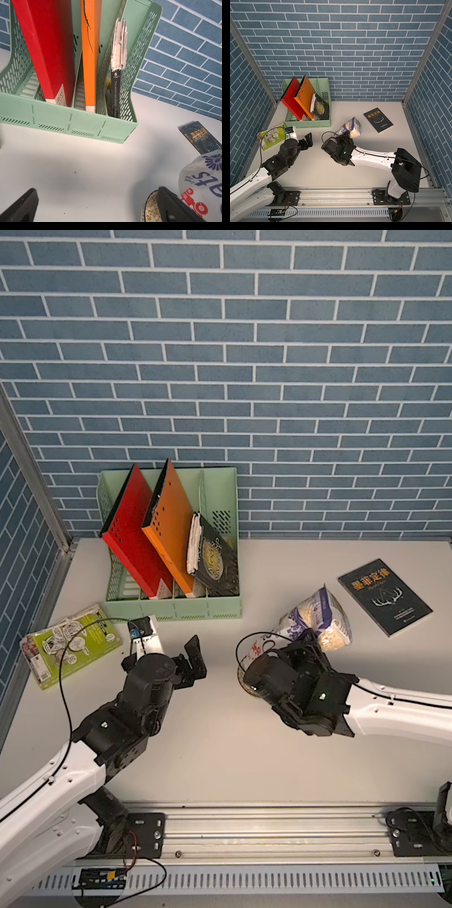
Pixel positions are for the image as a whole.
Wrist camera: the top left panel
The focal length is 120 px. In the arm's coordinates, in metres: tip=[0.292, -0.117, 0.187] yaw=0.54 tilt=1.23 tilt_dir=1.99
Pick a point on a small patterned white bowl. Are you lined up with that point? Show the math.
Small patterned white bowl: pixel (143, 211)
Spot straight below the gripper: (63, 218)
Gap right in the picture ≈ 0.128 m
Gap up in the picture ≈ 0.007 m
Picture right, in the arm's axes = (cos(yaw), sin(yaw)) = (cos(0.54), sin(0.54)) = (0.858, 0.514)
Picture up, in the arm's axes = (-sin(yaw), cos(yaw)) = (-0.514, 0.858)
Move = gap right · picture right + gap up · picture up = 0.128 · (0.858, 0.514) + 0.007 · (-0.514, 0.858) = (0.106, 0.072) m
Target = tip + move = (0.292, -0.117) + (0.106, 0.072) = (0.398, -0.045) m
Length of the move = √(0.106² + 0.072²) = 0.128 m
Lined up (within 0.02 m)? 0.128 ≥ 0.02, so no
